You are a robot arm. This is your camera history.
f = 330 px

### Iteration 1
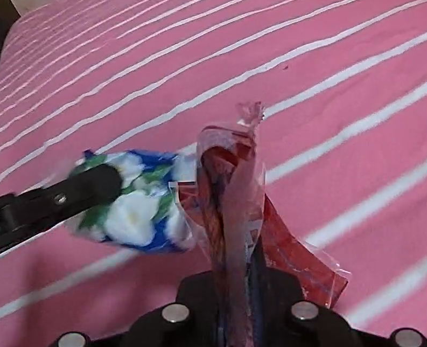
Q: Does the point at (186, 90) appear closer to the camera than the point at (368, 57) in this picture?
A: No.
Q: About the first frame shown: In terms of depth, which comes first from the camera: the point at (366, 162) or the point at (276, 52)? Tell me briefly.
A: I'd say the point at (366, 162).

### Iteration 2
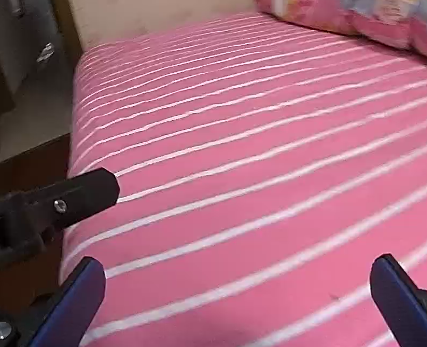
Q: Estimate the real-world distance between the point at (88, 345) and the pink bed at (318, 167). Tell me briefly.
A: It's about 37cm.
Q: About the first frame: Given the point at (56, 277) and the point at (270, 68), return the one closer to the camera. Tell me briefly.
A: The point at (56, 277) is in front.
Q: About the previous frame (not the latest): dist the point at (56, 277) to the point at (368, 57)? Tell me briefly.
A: It comes to 37cm.
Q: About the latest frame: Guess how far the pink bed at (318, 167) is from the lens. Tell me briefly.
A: The depth is 45cm.
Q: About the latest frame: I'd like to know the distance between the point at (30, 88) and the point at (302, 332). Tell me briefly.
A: 354cm or so.
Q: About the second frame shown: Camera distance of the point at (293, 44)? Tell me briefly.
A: Roughly 92cm from the viewpoint.
